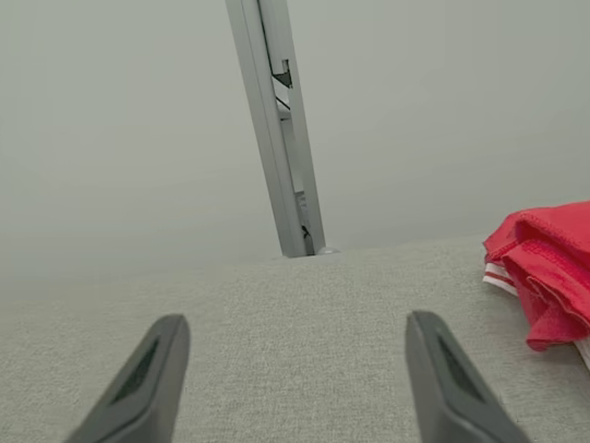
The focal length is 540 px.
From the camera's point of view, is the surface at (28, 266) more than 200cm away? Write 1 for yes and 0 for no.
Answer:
0
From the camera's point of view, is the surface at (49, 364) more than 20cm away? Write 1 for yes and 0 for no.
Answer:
1
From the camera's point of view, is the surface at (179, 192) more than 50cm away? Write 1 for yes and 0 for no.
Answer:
1
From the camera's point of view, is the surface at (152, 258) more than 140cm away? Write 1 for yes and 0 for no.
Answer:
0
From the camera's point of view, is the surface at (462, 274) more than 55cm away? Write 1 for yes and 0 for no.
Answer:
0
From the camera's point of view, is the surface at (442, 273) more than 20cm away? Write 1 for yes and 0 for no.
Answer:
1
